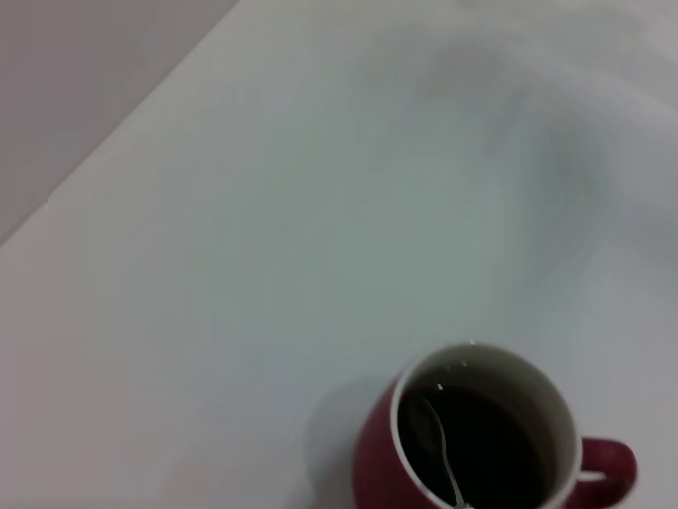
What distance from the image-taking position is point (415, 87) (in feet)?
1.736

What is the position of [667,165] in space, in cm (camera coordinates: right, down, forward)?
(24.0, -6.5, 50.8)

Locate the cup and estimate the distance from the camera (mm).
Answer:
(484, 459), 332 mm

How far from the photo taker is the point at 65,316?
0.381 metres

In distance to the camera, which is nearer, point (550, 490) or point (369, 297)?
point (550, 490)

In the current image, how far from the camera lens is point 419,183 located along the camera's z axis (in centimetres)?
47.0

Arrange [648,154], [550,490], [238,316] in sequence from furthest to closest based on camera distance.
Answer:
[648,154]
[238,316]
[550,490]

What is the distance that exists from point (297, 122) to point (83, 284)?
191mm

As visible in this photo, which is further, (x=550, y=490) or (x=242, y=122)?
(x=242, y=122)

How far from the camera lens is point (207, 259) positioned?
1.359ft

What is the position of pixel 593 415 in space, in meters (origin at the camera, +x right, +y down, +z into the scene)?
(0.141, 0.089, 0.382)

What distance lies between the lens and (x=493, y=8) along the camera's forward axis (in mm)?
602

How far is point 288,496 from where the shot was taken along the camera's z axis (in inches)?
13.25

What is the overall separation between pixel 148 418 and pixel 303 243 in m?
0.142

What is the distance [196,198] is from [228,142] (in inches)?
2.17

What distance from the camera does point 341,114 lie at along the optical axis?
0.503 m

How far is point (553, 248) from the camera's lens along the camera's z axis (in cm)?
44.9

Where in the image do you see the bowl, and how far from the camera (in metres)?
(422,437), 0.326 metres

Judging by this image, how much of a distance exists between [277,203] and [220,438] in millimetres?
161
